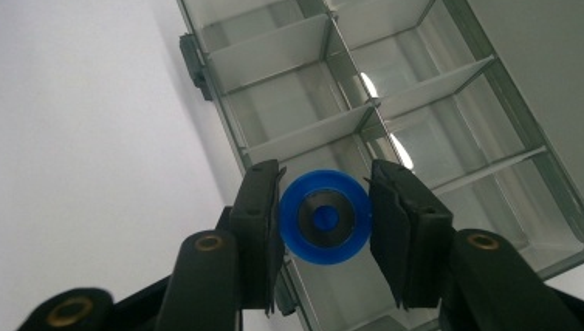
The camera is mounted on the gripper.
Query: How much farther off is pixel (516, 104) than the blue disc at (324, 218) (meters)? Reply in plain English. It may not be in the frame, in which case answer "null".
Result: By about 0.069 m.
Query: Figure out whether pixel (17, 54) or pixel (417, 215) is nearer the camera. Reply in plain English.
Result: Pixel (417, 215) is nearer the lens.
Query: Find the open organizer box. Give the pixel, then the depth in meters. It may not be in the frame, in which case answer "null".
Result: (465, 96), 0.196 m
